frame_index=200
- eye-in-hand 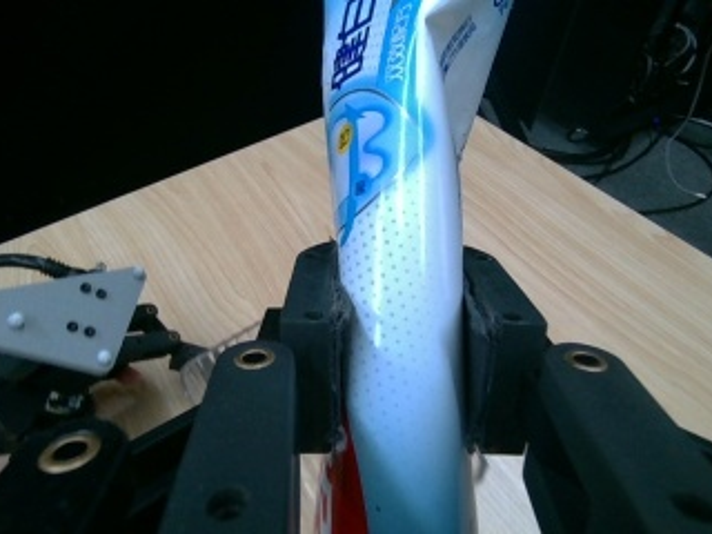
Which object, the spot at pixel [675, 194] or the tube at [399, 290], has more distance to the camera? the spot at pixel [675, 194]
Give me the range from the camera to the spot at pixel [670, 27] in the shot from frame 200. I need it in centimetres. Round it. 134cm
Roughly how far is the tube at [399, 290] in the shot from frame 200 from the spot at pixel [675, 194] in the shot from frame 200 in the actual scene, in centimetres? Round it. 157cm
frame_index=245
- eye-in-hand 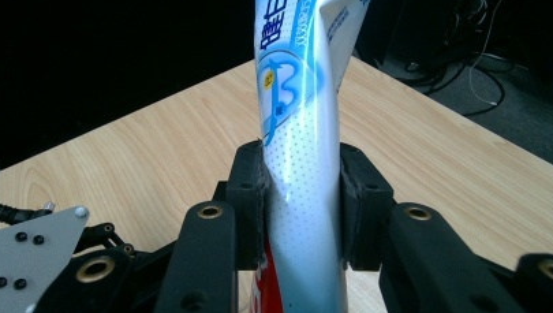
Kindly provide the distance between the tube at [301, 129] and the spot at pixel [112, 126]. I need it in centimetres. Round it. 37cm
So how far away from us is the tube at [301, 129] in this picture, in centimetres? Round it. 9cm
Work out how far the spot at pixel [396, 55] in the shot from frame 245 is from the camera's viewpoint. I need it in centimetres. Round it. 138cm
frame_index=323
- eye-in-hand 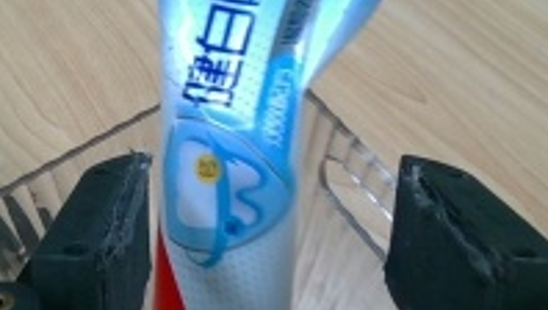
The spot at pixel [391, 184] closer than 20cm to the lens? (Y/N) Y
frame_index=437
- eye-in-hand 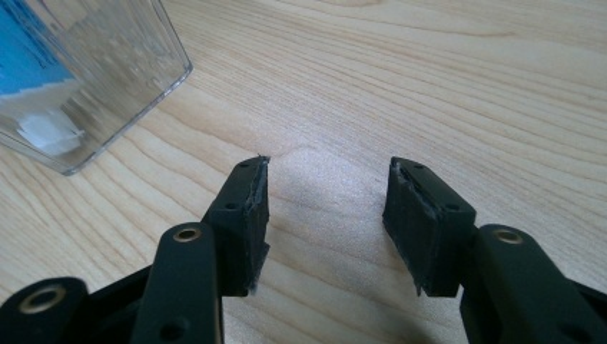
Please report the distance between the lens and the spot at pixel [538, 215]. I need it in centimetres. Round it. 10cm
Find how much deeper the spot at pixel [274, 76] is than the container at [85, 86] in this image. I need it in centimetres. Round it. 3cm
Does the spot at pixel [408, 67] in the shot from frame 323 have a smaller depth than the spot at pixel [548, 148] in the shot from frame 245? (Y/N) Y
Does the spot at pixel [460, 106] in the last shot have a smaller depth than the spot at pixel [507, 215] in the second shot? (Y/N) Y
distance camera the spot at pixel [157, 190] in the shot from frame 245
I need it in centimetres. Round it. 32cm
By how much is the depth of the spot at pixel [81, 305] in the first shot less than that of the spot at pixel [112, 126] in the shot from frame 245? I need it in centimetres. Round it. 17cm
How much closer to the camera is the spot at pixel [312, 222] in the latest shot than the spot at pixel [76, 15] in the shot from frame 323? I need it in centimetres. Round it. 21cm
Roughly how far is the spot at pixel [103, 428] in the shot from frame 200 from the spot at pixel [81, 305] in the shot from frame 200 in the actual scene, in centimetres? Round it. 18cm
